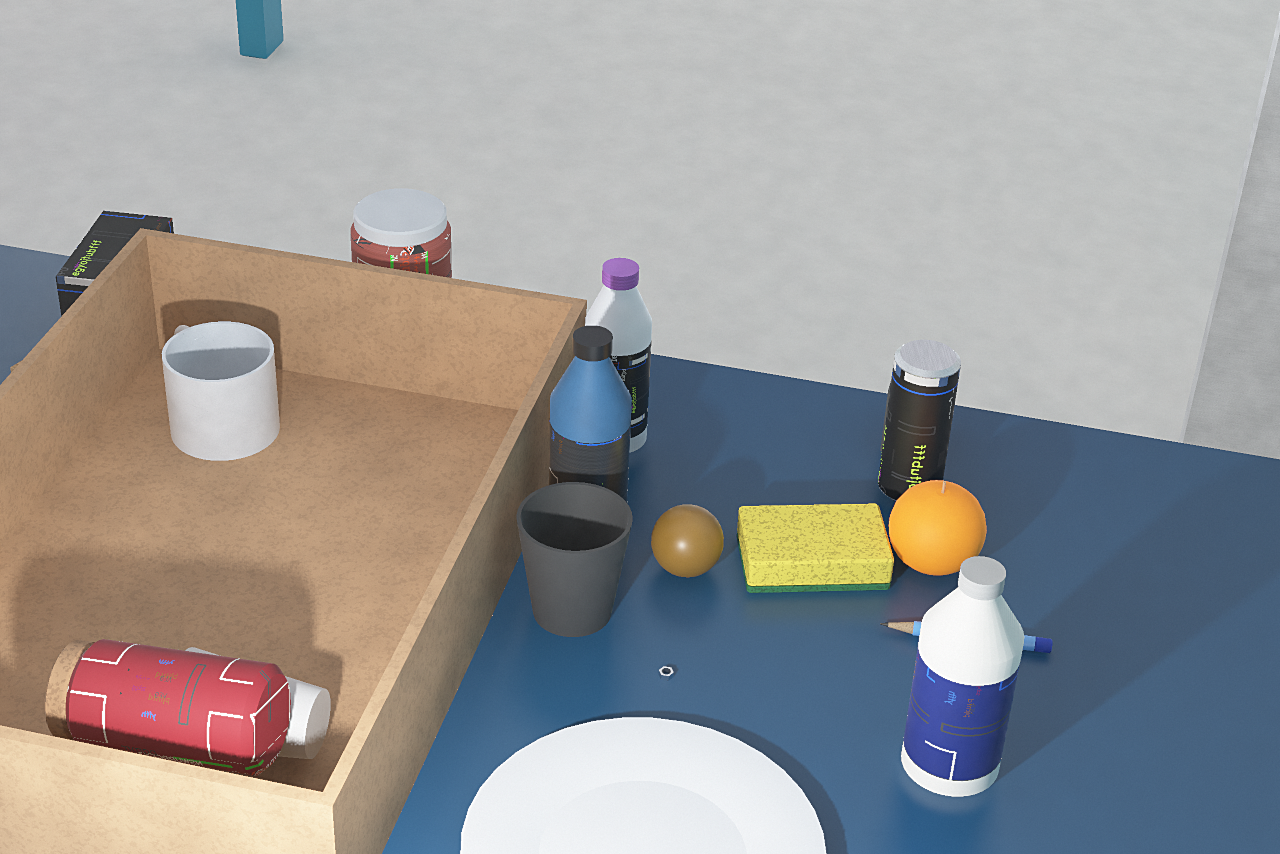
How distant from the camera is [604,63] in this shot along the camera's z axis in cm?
378.0

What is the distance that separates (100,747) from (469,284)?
0.588 m

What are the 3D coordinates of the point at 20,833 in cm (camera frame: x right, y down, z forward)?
(-39.7, 26.1, 131.2)

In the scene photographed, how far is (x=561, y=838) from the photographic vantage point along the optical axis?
1.368 metres

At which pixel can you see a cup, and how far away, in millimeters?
[573, 577], 1494 millimeters

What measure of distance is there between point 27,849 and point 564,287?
1.898m

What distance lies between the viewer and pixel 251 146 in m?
3.465

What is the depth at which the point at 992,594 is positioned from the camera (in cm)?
134.0

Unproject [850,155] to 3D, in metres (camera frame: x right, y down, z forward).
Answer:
(0.362, -0.467, 3.520)

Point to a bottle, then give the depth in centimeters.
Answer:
(963, 684), 136.0 centimeters

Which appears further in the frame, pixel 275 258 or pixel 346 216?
pixel 346 216

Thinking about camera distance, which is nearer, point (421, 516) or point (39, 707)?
point (39, 707)

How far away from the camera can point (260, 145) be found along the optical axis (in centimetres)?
346.9

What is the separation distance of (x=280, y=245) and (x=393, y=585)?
1.717m

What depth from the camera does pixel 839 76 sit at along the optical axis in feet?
12.378

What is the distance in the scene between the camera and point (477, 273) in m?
3.156

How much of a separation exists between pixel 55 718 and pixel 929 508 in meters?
0.665

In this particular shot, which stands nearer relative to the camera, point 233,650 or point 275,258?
point 233,650

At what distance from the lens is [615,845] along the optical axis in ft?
4.478
